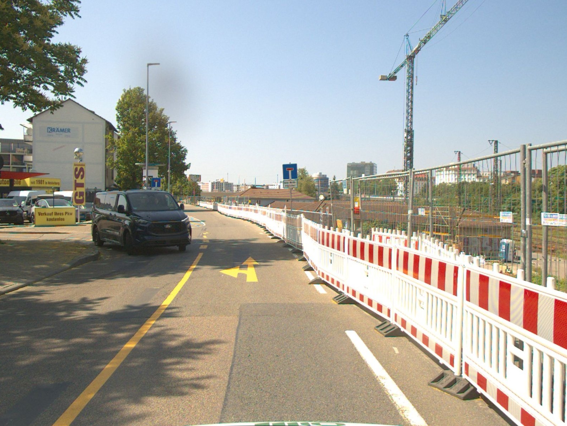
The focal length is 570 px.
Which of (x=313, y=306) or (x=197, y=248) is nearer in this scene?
(x=313, y=306)

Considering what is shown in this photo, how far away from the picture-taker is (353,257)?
8.85 metres

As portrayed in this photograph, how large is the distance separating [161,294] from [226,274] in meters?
2.81

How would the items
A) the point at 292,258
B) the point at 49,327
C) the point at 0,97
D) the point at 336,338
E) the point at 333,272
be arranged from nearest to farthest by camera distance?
the point at 336,338 → the point at 49,327 → the point at 333,272 → the point at 292,258 → the point at 0,97

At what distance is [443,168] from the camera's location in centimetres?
677

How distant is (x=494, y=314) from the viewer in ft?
15.1

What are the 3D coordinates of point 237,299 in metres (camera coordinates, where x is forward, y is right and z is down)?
(9.42, -0.75, 1.35)

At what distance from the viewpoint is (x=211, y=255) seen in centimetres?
1684

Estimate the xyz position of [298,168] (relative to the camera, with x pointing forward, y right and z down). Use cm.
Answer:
(2333, 60, -173)

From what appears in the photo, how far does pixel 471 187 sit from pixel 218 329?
3381 mm

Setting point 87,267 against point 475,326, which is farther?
point 87,267

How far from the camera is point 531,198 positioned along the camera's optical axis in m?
4.74

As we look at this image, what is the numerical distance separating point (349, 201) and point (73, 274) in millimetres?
6710

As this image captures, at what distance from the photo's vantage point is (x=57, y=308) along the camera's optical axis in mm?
8964

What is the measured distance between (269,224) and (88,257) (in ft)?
45.2

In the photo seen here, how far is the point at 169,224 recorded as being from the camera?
17.7m

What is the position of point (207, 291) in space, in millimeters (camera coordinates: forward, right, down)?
(10306, -1371, 1347)

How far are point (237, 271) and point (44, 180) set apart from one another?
61.1 meters

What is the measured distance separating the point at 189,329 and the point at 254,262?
7734mm

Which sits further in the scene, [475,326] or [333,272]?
[333,272]

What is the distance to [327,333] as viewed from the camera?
692cm

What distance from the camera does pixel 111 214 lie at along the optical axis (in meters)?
19.3

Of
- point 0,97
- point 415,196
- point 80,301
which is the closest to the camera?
point 415,196
